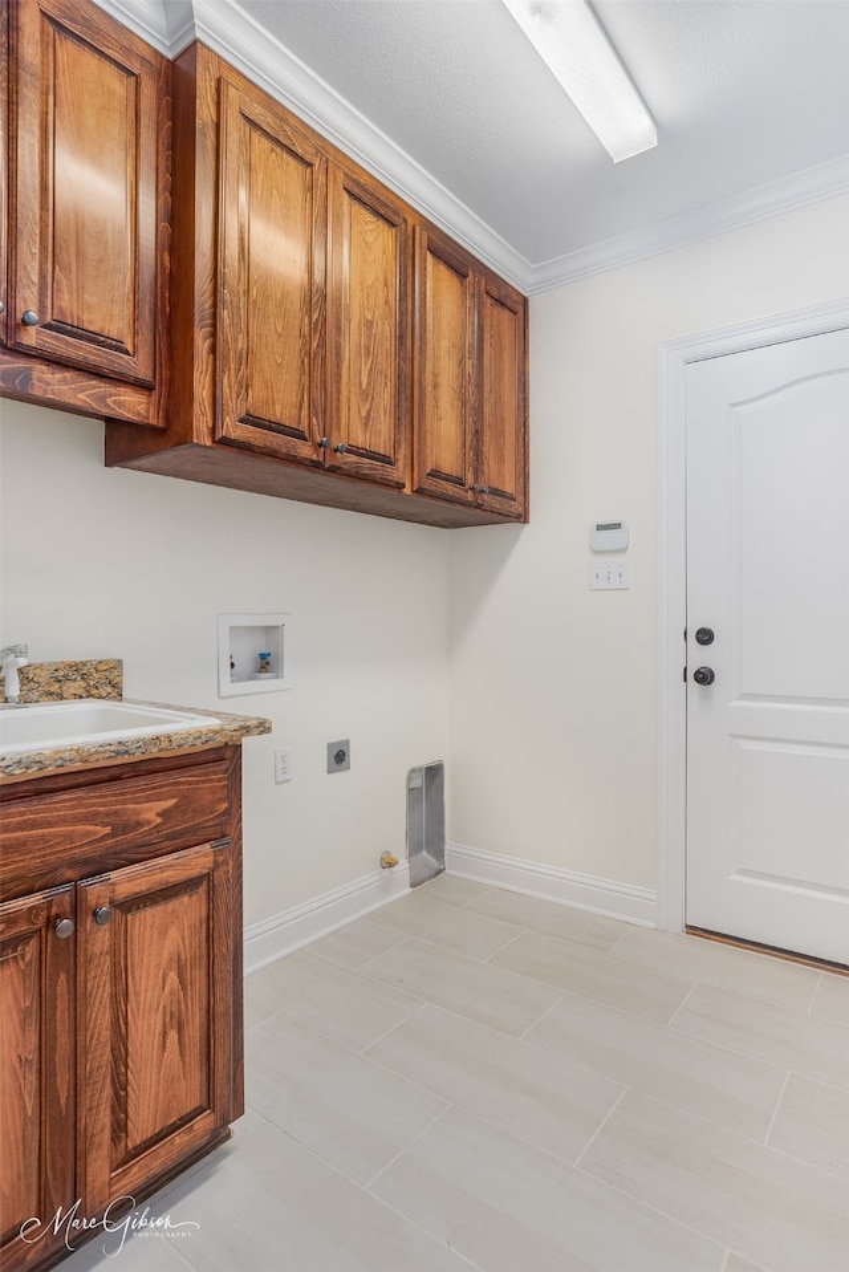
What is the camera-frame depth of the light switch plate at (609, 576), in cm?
259.0
